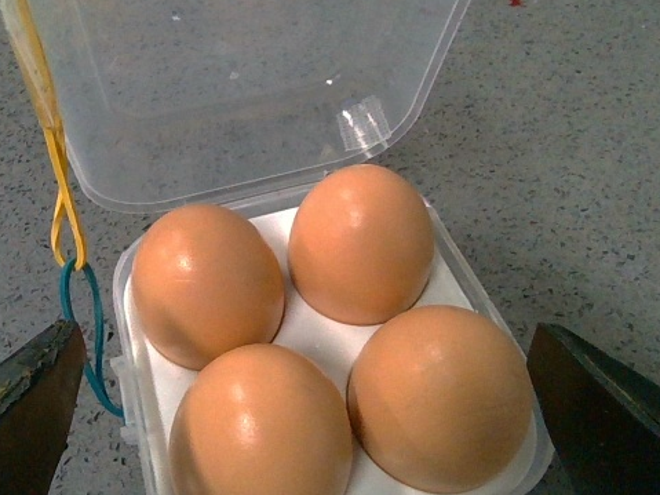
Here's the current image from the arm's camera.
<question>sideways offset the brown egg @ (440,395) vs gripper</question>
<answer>right 3.2 centimeters</answer>
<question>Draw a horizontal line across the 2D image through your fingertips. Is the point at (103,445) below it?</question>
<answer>yes</answer>
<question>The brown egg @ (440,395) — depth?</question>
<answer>approximately 11.7 centimeters</answer>
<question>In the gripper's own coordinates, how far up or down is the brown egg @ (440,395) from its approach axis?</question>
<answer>down 2.2 centimeters</answer>
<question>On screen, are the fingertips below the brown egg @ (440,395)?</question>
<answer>no</answer>
